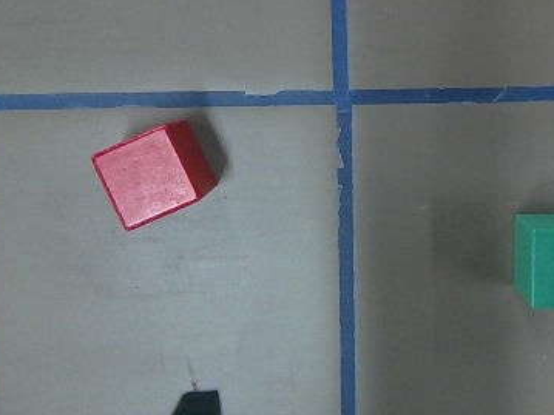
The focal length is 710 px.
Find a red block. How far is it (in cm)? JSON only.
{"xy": [156, 173], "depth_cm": 41.6}
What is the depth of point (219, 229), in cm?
46.9
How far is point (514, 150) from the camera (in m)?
0.471
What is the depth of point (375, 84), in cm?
46.2
